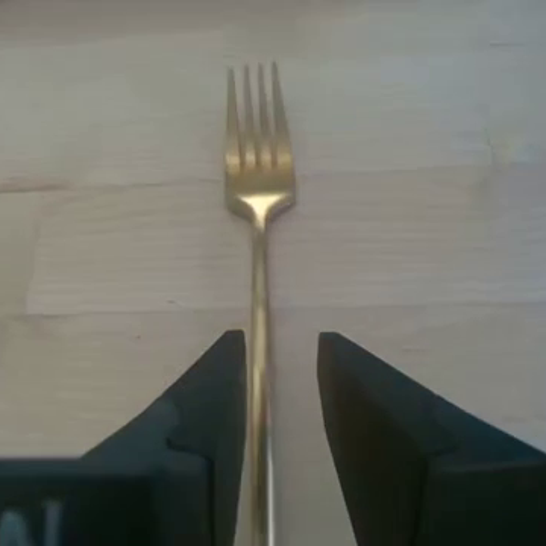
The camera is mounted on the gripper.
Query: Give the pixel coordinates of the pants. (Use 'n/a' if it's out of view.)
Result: n/a
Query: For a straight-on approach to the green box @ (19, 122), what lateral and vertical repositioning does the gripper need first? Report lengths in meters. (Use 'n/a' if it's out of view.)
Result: n/a
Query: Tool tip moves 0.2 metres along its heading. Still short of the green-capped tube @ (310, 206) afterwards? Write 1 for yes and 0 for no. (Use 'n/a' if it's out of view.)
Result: n/a
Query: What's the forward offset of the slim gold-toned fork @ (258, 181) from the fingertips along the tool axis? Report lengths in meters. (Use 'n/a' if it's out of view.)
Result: 0.065 metres
